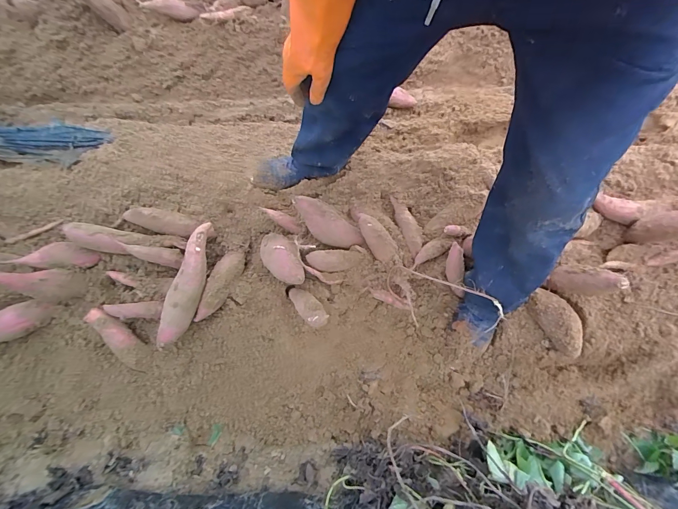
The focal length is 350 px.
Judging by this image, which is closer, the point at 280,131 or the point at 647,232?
the point at 647,232

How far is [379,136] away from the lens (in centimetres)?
108.1

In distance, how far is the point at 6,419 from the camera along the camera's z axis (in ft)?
2.544

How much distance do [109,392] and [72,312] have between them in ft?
0.672

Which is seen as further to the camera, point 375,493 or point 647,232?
point 647,232

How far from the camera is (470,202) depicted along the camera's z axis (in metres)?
0.859

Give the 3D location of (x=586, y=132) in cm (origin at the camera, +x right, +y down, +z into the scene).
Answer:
(31.0, -15.2, 43.6)

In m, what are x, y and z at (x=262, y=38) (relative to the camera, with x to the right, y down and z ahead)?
(-0.278, -0.789, 1.272)

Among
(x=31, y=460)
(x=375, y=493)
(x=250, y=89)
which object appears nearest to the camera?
(x=375, y=493)

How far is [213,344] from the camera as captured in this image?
82.6cm

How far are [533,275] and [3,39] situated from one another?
1789mm

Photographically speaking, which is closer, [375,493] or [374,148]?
[375,493]

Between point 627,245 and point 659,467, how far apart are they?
483 mm

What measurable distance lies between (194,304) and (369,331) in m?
0.412

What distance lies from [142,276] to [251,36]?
3.112 feet

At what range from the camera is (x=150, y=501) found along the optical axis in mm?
678

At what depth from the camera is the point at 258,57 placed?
126.0 centimetres

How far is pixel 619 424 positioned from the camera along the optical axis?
2.588 feet

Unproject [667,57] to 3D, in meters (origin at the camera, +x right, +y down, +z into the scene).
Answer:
(0.364, -0.217, 0.385)

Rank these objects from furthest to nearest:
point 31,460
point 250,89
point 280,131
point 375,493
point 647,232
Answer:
point 250,89
point 280,131
point 647,232
point 31,460
point 375,493

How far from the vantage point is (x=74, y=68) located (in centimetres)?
120.7

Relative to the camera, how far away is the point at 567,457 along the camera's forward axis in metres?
0.697

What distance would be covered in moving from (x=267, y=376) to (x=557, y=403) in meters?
0.660
